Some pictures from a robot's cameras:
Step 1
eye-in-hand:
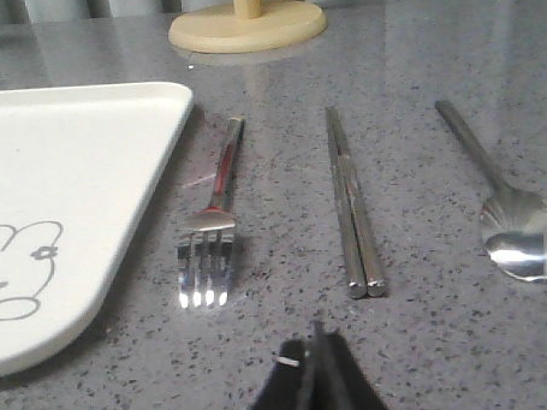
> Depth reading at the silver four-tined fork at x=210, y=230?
Maybe 25.0 cm.
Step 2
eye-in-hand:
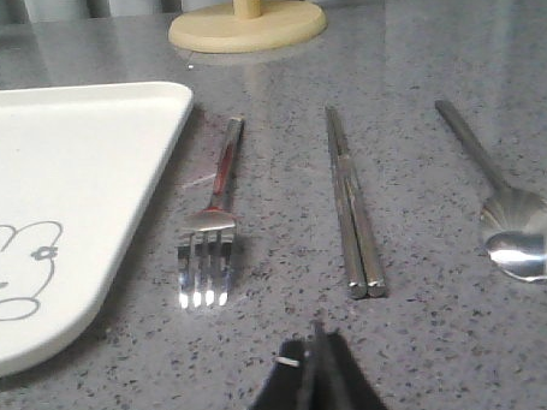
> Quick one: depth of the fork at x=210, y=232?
About 25.1 cm.
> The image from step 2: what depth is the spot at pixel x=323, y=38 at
About 53.2 cm from the camera.
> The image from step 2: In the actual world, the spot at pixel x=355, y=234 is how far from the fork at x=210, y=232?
They're about 6.3 cm apart.
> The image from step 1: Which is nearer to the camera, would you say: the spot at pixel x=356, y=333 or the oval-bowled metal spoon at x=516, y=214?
It looks like the spot at pixel x=356, y=333 is nearer.
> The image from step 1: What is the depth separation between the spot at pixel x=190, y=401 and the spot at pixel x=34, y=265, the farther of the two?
Looks like 7.3 cm.
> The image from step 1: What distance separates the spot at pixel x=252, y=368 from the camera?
Close to 19.8 cm.
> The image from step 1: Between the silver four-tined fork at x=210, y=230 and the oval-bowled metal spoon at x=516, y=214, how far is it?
That's roughly 13.2 cm.
